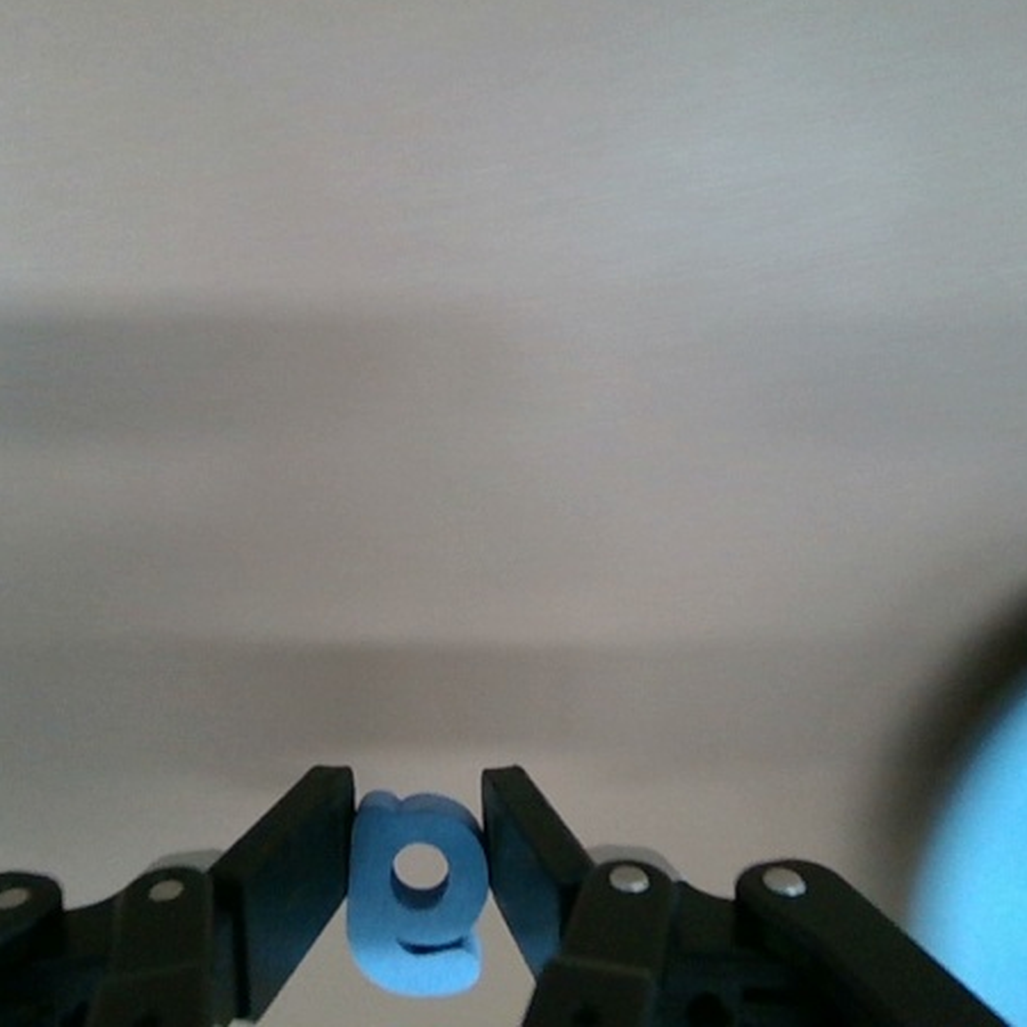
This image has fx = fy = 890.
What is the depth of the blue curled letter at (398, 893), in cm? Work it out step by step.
Actual size ≈ 2.1 cm
Opposite edges: (350, 890), (485, 900)
Size in pixels = sqrt((485 - 350)^2 + (900 - 890)^2) = 135 px
Depth = focal length * actual size / size in pixels = 890 * 2.1 / 135 = 13.8 cm
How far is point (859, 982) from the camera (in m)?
0.090
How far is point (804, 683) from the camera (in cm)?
22.6
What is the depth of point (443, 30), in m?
0.189
